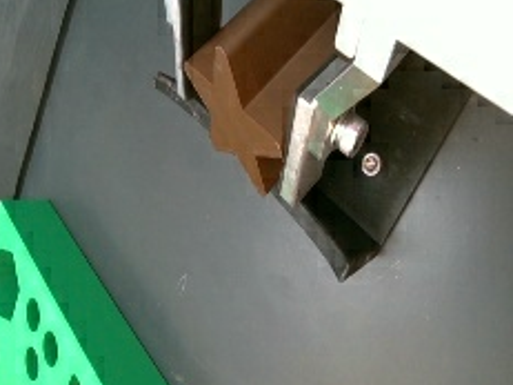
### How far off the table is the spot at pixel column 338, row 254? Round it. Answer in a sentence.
Relative to the table, the height of the spot at pixel column 338, row 254 is 7 cm.

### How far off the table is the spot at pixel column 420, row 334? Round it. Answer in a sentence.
Measured up from the table, the spot at pixel column 420, row 334 is at 0 cm.

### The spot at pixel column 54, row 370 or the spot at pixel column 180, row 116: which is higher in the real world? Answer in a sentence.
The one that's higher is the spot at pixel column 54, row 370.

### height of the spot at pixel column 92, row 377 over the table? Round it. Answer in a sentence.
The spot at pixel column 92, row 377 is 5 cm above the table.

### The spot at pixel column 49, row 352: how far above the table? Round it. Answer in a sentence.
Measured up from the table, the spot at pixel column 49, row 352 is at 4 cm.

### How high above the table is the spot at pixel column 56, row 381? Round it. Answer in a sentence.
Relative to the table, the height of the spot at pixel column 56, row 381 is 5 cm.

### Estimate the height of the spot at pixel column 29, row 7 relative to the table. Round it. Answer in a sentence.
Relative to the table, the height of the spot at pixel column 29, row 7 is 3 cm.

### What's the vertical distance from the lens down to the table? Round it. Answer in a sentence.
The lens's height over the table is 21 cm.

